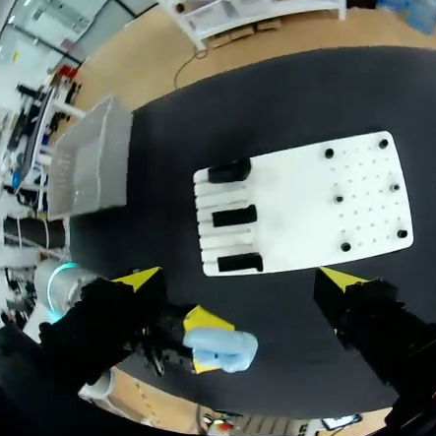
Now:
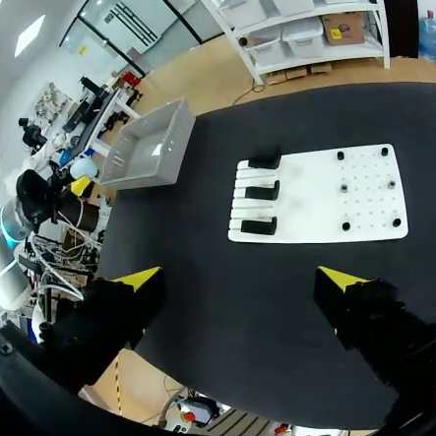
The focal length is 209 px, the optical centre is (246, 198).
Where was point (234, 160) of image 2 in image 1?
[190, 170]
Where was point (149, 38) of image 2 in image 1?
[81, 25]
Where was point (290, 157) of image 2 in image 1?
[263, 160]
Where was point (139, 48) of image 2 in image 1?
[72, 37]
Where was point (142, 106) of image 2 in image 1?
[81, 98]
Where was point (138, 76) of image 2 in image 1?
[74, 66]
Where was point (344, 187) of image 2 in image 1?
[339, 197]
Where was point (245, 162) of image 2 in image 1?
[204, 172]
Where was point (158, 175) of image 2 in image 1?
[105, 204]
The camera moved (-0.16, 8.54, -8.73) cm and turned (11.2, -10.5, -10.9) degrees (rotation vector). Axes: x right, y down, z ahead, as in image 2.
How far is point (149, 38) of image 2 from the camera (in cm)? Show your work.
Same point in image 1: (81, 25)
Lens distortion: too large to triangulate
Depth by eye ≈ 276.7 cm
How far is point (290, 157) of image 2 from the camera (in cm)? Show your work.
Same point in image 1: (263, 160)
Lens distortion: small
Without the rotation = (263, 160) rotated by (-11.2, 10.5, 10.9) degrees = (305, 208)
Shift in y = 208 - 157 = 51 px
Pixels from centre = 208 - 198 = 10 px
Depth = (focal length × move down - pixels from centre × move ahead) / shift = (209 × 8.54 - 10 × (-8.73)) / 51 = (1784.86 - (-87.3)) / 51 = 1872.16 / 51 = 36.7 cm
